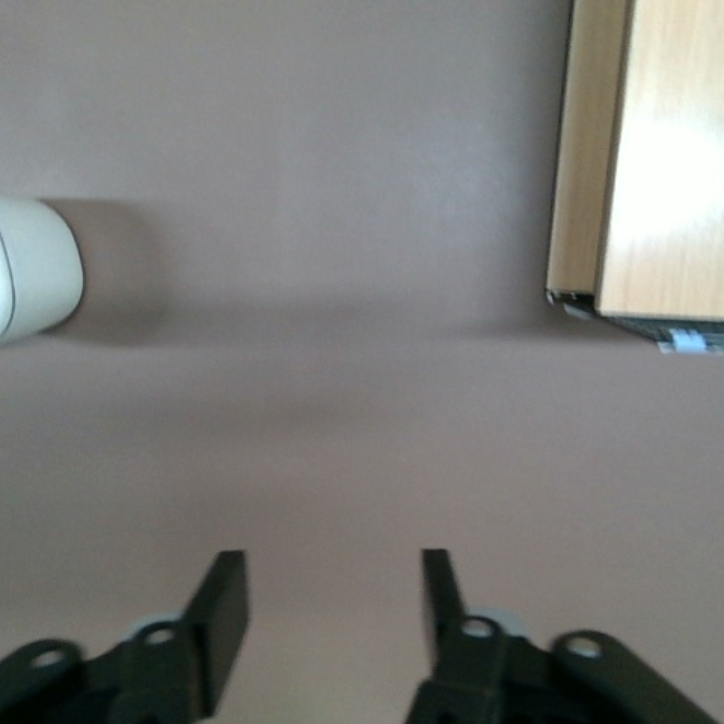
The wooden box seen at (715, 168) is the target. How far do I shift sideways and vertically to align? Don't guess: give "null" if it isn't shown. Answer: right 22.7 centimetres; up 15.0 centimetres
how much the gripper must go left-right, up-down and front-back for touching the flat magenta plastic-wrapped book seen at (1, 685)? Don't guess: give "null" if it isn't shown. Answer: null
